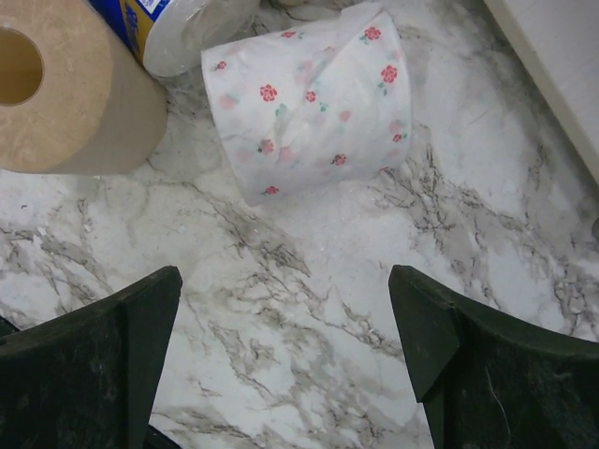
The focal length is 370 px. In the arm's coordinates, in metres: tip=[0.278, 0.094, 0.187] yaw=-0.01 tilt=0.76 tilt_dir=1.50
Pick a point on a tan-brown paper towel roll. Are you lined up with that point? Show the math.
Tan-brown paper towel roll: pixel (84, 111)
Spot straight below the gripper: (278, 222)
Offset right in the picture ~ -0.107 m
Offset up in the picture ~ 0.074 m
Picture right, in the arm's axes = (cos(yaw), sin(yaw)) = (cos(-0.01), sin(-0.01)) = (1.000, -0.010)
Picture up, in the arm's axes = (-sin(yaw), cos(yaw)) = (0.010, 1.000)
Move = offset right * picture right + offset up * picture up = -0.107 * (1.000, -0.010) + 0.074 * (0.010, 1.000) = (-0.106, 0.075) m
New position = tip + move = (0.278, 0.094) + (-0.106, 0.075) = (0.172, 0.169) m
Length of the move = sqrt((-0.106)**2 + 0.075**2) = 0.130 m
Lined up (within 0.02 m)? 0.130 >= 0.02, so no
